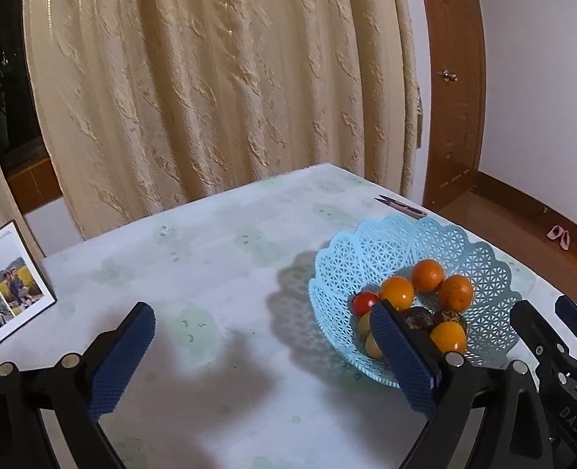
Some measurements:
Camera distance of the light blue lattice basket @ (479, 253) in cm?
around 25 centimetres

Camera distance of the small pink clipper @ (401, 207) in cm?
around 43 centimetres

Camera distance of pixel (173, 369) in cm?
around 22 centimetres

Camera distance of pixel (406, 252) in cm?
around 30 centimetres

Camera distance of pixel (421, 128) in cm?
around 117 centimetres

